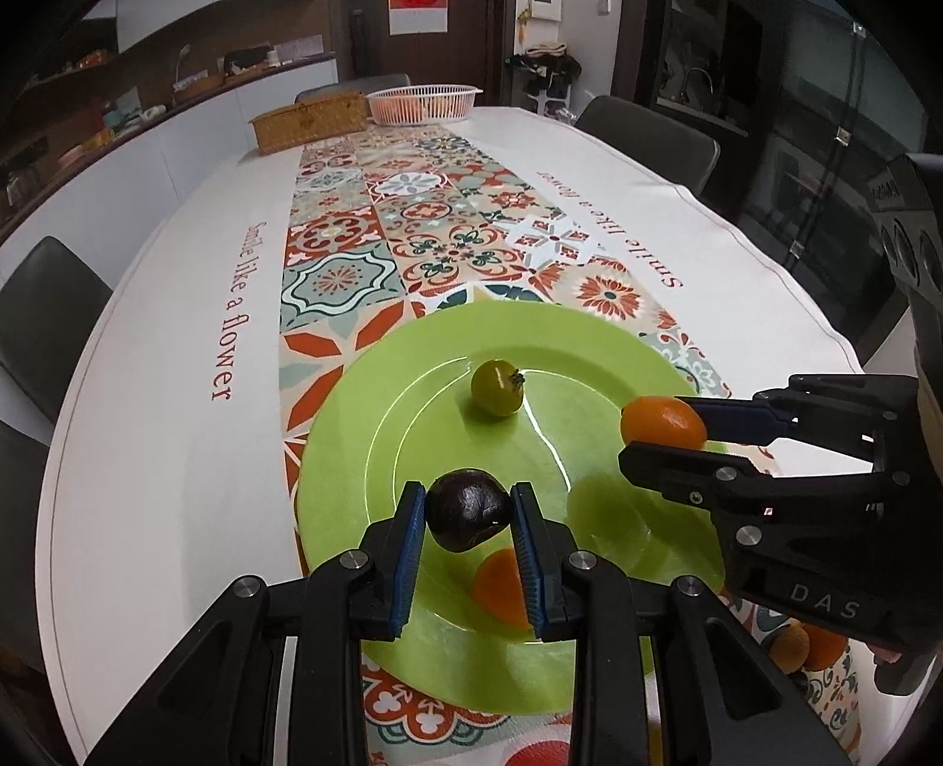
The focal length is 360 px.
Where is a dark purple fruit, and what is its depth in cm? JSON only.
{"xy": [467, 510], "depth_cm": 10.8}
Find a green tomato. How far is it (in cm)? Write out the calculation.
Location: (498, 388)
Edge pixels: (496, 418), (498, 359)
Apparent span = √((498 − 496)² + (418 − 359)²) = 59 px
Physical span ≈ 2.9 cm
Depth = focal length × physical span ÷ apparent span = 360 × 2.9 ÷ 59 = 17.7 cm
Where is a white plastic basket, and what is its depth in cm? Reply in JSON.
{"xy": [422, 103], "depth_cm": 58.4}
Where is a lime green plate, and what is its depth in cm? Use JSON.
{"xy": [413, 377], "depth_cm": 19.4}
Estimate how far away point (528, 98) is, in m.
1.460
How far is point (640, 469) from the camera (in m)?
0.121
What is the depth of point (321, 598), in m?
0.062
